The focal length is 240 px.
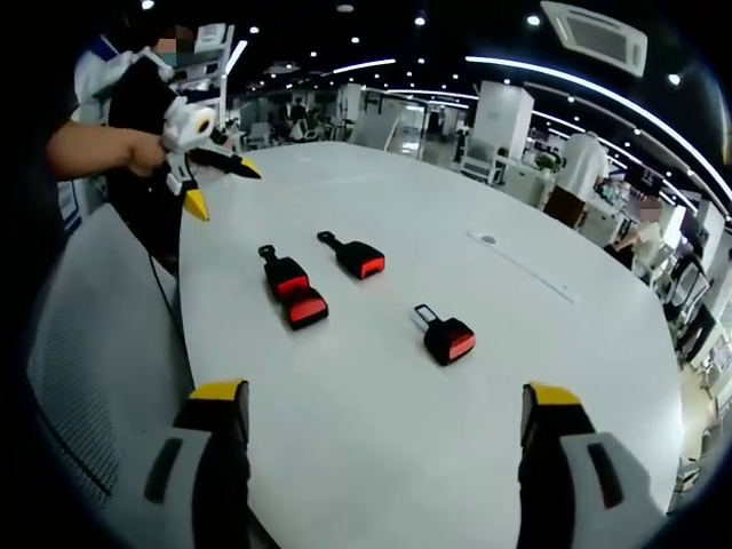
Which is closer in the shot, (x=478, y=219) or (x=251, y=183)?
(x=478, y=219)

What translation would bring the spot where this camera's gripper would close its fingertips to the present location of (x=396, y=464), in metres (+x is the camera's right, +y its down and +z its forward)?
(0.015, 0.097, 0.038)

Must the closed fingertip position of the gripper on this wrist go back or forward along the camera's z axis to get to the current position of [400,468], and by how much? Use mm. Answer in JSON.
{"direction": "forward", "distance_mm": 35}

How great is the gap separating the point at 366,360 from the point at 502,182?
3.403 meters

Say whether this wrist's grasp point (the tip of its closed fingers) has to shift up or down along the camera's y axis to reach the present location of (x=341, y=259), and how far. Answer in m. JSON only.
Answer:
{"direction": "up", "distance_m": 0.095}

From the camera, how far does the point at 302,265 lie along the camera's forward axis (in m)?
0.372

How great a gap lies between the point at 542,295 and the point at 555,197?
2541 millimetres

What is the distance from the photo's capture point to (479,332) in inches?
11.62

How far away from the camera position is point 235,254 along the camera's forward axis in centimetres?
38.0

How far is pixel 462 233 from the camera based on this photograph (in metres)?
0.529

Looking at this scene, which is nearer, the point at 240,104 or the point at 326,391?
the point at 326,391

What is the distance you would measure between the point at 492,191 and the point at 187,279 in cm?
111.5

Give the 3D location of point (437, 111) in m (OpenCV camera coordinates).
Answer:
(1.650, -4.361, 5.002)

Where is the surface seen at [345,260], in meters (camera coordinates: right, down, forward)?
(-0.042, -0.030, 0.366)

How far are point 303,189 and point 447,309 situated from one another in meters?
0.570

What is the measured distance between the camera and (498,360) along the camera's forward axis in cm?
25.9

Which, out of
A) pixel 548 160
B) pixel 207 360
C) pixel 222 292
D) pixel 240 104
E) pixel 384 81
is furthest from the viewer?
pixel 384 81

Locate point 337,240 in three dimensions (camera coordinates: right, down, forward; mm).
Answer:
(-64, -70, 425)

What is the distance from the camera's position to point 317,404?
20.4 centimetres

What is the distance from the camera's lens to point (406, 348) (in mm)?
268

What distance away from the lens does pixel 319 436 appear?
0.584ft

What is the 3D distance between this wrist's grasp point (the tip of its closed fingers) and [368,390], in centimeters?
10.8

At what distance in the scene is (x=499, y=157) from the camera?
2.612 meters

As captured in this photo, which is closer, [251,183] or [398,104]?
[251,183]

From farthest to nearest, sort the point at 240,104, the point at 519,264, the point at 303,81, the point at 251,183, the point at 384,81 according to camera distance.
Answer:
the point at 384,81 → the point at 303,81 → the point at 240,104 → the point at 251,183 → the point at 519,264

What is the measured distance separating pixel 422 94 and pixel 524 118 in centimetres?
303.5

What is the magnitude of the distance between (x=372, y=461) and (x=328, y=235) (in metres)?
0.377
